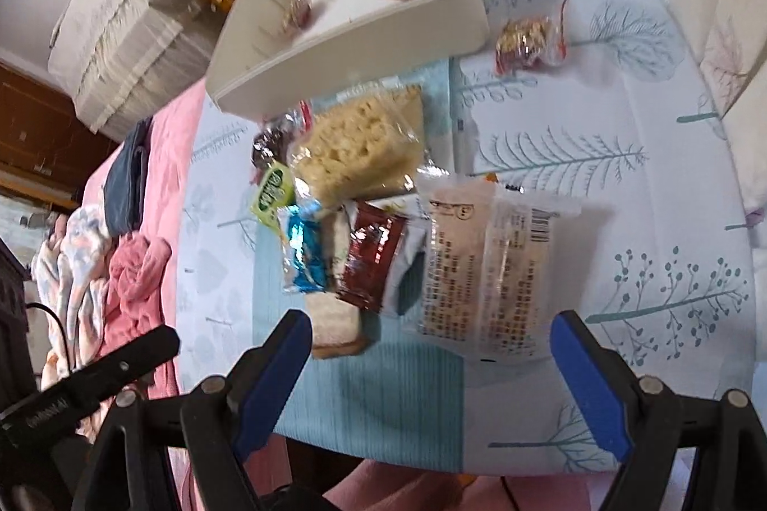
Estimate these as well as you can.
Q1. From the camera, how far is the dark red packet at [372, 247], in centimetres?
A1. about 24 centimetres

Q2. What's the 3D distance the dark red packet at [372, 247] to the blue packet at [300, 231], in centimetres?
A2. about 7 centimetres

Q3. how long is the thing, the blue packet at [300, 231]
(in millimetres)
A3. about 72 millimetres

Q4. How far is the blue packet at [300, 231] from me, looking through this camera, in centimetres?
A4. about 27 centimetres

